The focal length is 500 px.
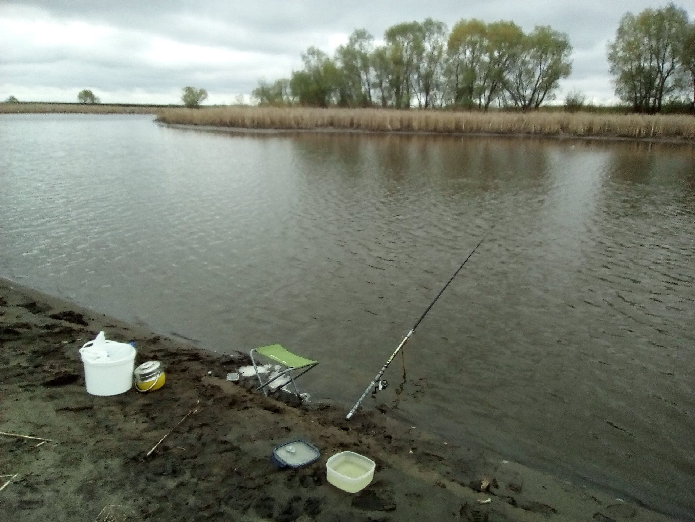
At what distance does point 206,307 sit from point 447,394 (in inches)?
156

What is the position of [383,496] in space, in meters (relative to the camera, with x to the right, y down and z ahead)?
(0.26, 1.71, 3.60)

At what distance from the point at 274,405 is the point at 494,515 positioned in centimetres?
225

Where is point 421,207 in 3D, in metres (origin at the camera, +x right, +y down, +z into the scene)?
(2.12, -1.52, 14.27)

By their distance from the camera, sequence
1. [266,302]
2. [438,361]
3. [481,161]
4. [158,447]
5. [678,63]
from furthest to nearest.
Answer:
[678,63] → [481,161] → [266,302] → [438,361] → [158,447]

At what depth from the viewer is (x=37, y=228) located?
11.3 metres

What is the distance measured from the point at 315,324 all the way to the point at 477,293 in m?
2.87

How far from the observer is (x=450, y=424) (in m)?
4.98

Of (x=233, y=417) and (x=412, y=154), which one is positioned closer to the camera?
(x=233, y=417)

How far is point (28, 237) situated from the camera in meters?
10.7

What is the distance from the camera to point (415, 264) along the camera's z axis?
9.53 m

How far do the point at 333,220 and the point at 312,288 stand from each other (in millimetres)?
4654

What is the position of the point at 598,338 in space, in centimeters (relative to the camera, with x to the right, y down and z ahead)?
(342, 106, 675)

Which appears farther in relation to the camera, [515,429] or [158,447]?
[515,429]

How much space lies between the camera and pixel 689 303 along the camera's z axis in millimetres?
7789

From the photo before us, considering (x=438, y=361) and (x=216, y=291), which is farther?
(x=216, y=291)

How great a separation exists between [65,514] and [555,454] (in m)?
3.99

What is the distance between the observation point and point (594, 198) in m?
15.8

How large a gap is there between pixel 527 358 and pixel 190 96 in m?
78.3

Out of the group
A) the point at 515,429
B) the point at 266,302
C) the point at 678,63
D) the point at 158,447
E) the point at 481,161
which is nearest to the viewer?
the point at 158,447

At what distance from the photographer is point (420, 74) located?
63031mm

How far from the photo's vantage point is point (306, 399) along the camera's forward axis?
211 inches

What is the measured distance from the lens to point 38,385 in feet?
15.1
